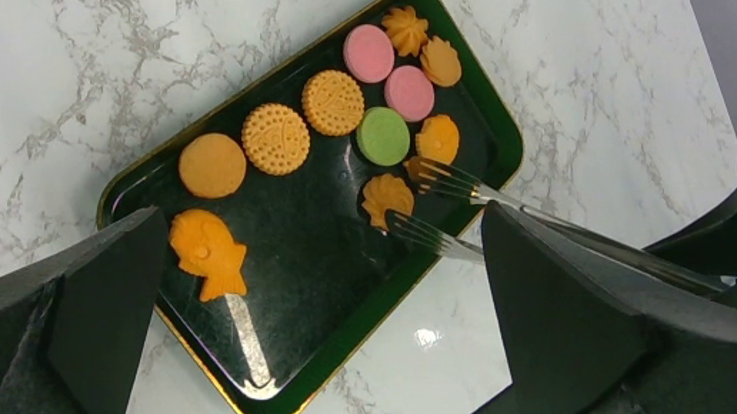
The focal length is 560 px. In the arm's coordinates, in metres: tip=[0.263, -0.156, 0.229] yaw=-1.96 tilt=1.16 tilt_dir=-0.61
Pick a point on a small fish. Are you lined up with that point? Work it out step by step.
Small fish: at (202, 240)
Where the gripper would land if lowered vertically: (160, 253)
Offset right in the image ≈ 0.021 m
Offset up in the image ≈ 0.007 m
Image right, in the arm's axes = (cos(yaw), sin(yaw)) = (cos(-1.96), sin(-1.96)) = (-0.379, -0.925)
Image up, in the arm's axes = (-sin(yaw), cos(yaw)) = (0.925, -0.379)
Move = offset right * image right + offset up * image up = 0.021 * (-0.379, -0.925) + 0.007 * (0.925, -0.379) = (-0.001, -0.022) m
Goal = tip + move = (0.263, -0.156) + (-0.001, -0.022) = (0.262, -0.178) m
Length of the move = sqrt((-0.001)^2 + (-0.022)^2) = 0.022 m
Lined up (within 0.02 m)? 0.022 >= 0.02, so no
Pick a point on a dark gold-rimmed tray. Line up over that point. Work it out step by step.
Dark gold-rimmed tray: at (326, 276)
Where the gripper would land if lowered vertically: (160, 253)
Offset right in the image ≈ 0.113 m
Offset up in the image ≈ -0.013 m
Image right, in the arm's axes = (cos(yaw), sin(yaw)) = (cos(-1.96), sin(-1.96)) = (-0.379, -0.925)
Image up, in the arm's axes = (-sin(yaw), cos(yaw)) = (0.925, -0.379)
Move = offset right * image right + offset up * image up = 0.113 * (-0.379, -0.925) + (-0.013) * (0.925, -0.379) = (-0.055, -0.100) m
Goal = tip + move = (0.263, -0.156) + (-0.055, -0.100) = (0.208, -0.256) m
Length of the move = sqrt((-0.055)^2 + (-0.100)^2) = 0.114 m
Already lined up (within 0.02 m)? 0.114 >= 0.02, so no
